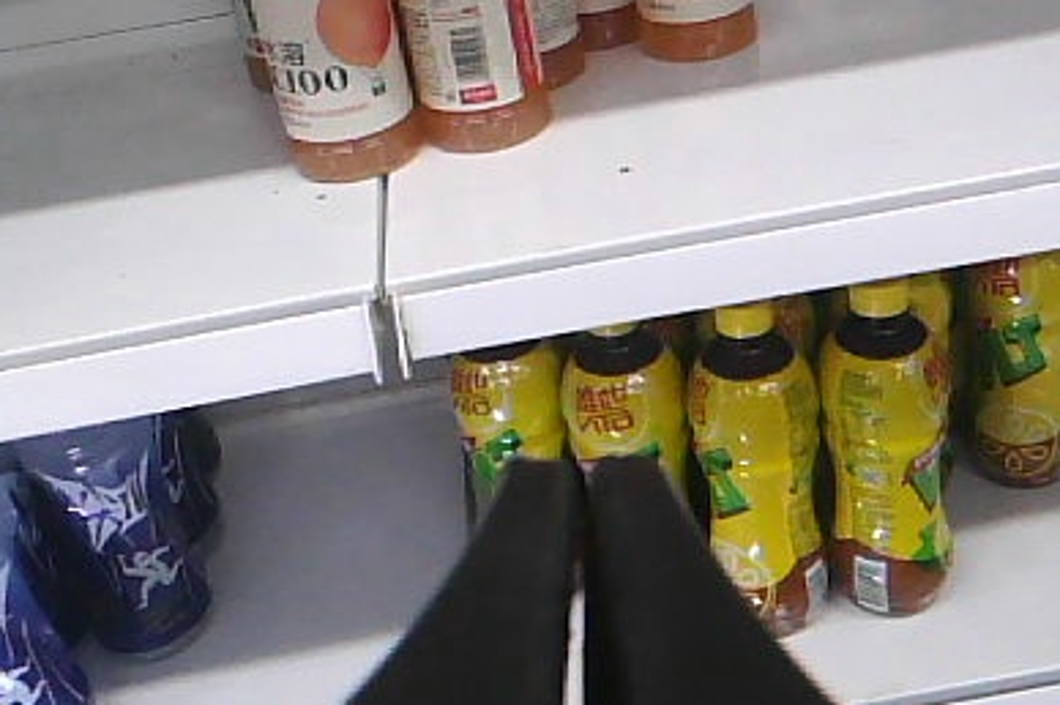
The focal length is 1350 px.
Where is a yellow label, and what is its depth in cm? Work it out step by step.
Position in the image: (504, 400)
Edge pixels: (463, 434), (560, 418)
Apparent span = √((560 − 463)² + (434 − 418)²) = 98 px
True span ≈ 5.4 cm
Distance from the camera = focal length × true span ÷ apparent span = 1350 × 5.4 ÷ 98 = 74.4 cm
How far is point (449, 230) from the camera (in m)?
0.59
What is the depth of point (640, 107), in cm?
67.6
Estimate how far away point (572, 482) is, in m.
0.11
